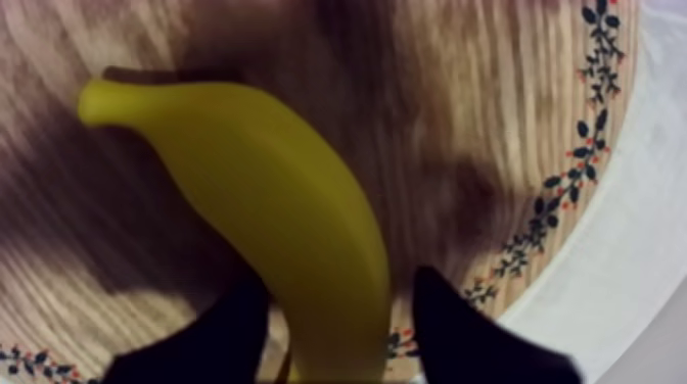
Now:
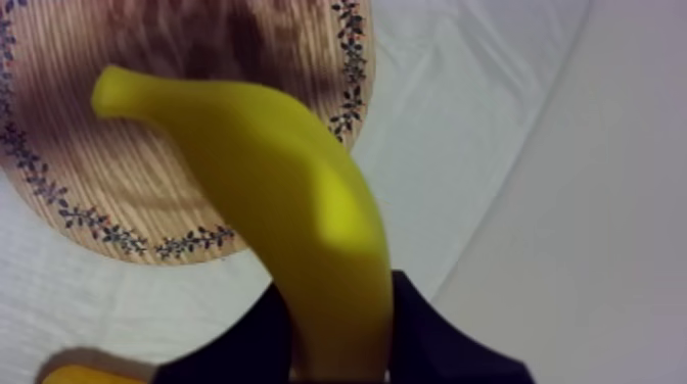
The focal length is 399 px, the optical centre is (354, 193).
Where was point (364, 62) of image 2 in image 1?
[620, 58]
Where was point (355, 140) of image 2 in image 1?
[579, 217]
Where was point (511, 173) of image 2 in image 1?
out of view
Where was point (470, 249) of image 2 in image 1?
[654, 331]
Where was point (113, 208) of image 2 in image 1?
[80, 355]
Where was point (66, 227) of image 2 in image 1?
[12, 372]
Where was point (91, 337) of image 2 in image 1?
out of view
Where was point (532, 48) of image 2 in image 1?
out of view
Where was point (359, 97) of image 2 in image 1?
[603, 134]
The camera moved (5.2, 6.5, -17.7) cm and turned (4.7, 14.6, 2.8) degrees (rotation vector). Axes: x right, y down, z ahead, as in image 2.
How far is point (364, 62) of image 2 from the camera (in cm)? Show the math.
Same point in image 1: (620, 58)
Lens distortion: too large to triangulate
Estimated depth ≈ 31.2 cm
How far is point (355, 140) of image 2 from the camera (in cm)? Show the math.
Same point in image 1: (579, 217)
Lens distortion: too large to triangulate
Estimated depth ≈ 33.7 cm
